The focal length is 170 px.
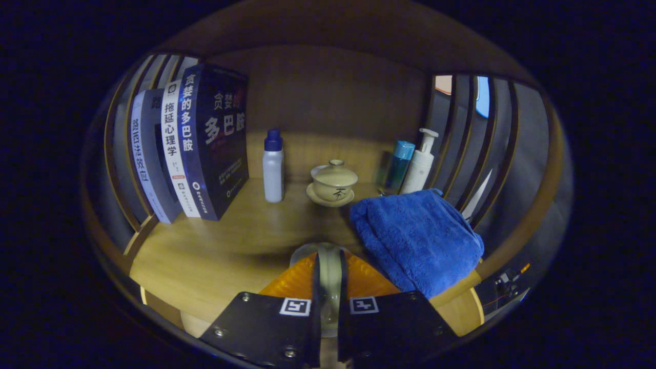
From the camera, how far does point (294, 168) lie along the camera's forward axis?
1.167 ft

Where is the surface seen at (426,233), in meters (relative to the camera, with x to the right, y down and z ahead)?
(0.113, 0.059, 0.174)

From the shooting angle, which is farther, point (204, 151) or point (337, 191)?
point (337, 191)

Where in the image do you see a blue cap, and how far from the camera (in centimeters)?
(273, 144), 23.5 centimeters

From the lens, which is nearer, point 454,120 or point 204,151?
point 204,151

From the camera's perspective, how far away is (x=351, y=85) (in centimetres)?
27.2

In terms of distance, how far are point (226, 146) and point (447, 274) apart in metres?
0.36

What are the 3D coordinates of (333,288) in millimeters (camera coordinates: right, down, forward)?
(1, 82, 104)

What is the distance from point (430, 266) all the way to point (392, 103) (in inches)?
13.77

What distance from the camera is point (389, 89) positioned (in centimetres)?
28.3

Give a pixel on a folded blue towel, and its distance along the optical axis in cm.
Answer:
[417, 241], 16.0 cm

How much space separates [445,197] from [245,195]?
0.39 meters

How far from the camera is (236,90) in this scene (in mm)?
199

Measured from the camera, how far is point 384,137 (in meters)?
0.34

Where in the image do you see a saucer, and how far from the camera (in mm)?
(319, 200), 280 mm

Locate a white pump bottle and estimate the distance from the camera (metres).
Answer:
[420, 164], 0.294 metres

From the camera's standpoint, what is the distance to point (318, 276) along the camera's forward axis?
10.2 centimetres

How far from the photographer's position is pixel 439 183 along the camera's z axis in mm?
294

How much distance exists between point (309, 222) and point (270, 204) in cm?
8.3

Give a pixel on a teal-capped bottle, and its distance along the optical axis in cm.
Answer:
(398, 164), 29.9 cm

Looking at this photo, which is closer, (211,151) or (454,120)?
(211,151)

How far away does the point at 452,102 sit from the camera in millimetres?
219

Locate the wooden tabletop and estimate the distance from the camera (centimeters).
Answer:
(215, 256), 16.0 centimeters
